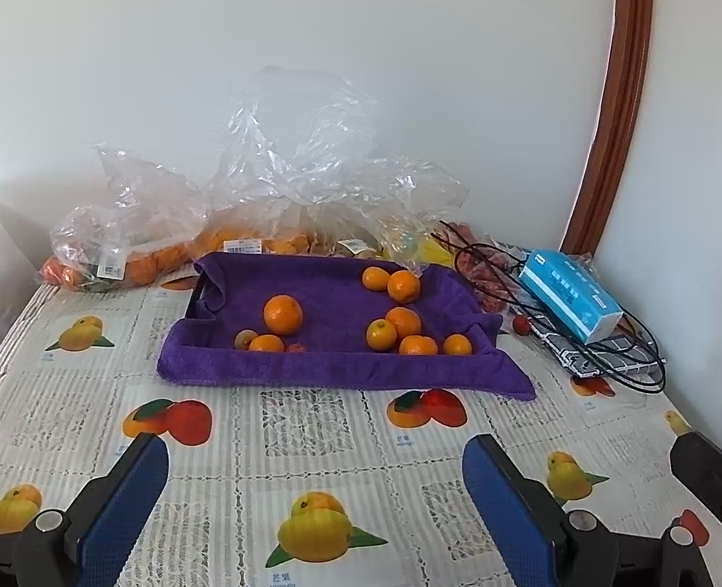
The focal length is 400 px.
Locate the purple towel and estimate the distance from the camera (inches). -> (322,365), 14.4 inches
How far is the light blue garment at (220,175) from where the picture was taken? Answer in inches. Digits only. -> Can't see any light blue garment
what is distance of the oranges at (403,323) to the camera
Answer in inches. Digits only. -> 17.5
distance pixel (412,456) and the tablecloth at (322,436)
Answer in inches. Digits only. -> 3.2
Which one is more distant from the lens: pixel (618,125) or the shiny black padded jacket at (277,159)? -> Not in frame
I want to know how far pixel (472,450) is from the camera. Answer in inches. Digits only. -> 4.2
